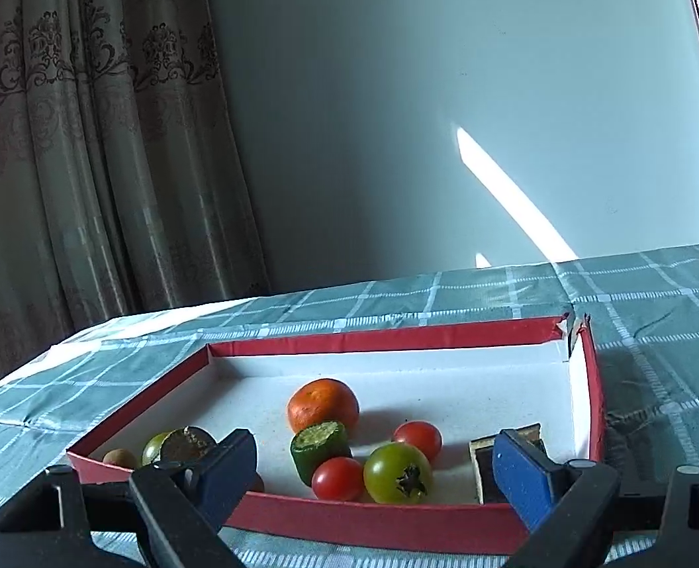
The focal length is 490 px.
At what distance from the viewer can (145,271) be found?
1.11 meters

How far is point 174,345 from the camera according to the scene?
56.5 cm

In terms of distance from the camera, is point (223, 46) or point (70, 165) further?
point (223, 46)

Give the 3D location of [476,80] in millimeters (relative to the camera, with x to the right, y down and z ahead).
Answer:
(279, -460, 1021)

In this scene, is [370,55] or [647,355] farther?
[370,55]

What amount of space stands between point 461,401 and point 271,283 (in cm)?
120.2

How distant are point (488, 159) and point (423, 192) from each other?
0.18 m

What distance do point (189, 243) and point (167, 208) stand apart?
0.12 metres

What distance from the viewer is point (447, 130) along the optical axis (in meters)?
1.09

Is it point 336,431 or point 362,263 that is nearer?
point 336,431

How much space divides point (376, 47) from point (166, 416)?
1.03m

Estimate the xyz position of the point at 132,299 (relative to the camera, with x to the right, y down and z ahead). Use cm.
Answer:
(-51.4, 3.0, 109.7)

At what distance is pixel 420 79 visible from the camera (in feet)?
3.57

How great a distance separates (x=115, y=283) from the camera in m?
1.03

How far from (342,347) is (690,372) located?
0.871ft

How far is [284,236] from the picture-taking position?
1.41m

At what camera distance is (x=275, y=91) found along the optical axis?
1288 mm

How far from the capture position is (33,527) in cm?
6.8

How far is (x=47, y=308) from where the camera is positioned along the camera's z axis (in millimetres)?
927

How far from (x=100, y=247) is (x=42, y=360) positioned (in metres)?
0.41

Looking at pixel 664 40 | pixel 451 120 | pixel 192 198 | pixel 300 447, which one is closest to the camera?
pixel 300 447

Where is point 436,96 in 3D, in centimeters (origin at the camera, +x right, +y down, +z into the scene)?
(19.7, -43.6, 108.3)

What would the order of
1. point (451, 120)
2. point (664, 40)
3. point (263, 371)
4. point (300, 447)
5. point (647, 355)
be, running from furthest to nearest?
1. point (451, 120)
2. point (664, 40)
3. point (263, 371)
4. point (647, 355)
5. point (300, 447)
